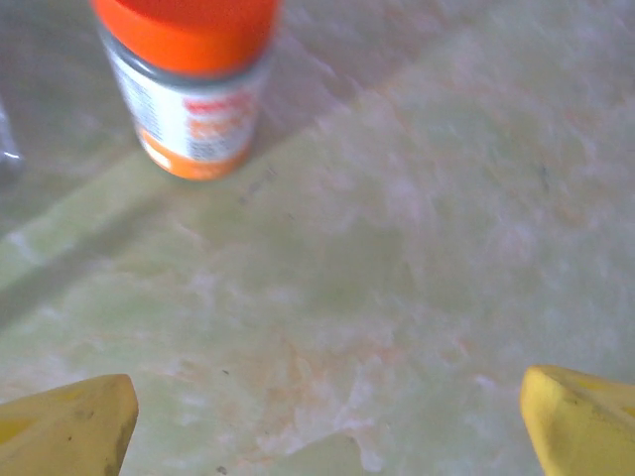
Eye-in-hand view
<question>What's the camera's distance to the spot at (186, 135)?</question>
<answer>142 mm.</answer>
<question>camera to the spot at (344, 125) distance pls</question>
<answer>223 mm.</answer>
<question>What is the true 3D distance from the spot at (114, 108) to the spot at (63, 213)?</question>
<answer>57 mm.</answer>
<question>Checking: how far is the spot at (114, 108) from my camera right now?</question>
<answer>188 mm.</answer>
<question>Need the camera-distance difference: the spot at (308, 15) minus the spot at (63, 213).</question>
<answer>58 mm.</answer>
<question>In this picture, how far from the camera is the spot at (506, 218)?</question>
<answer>241 mm.</answer>
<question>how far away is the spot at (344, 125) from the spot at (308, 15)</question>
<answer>73 mm.</answer>
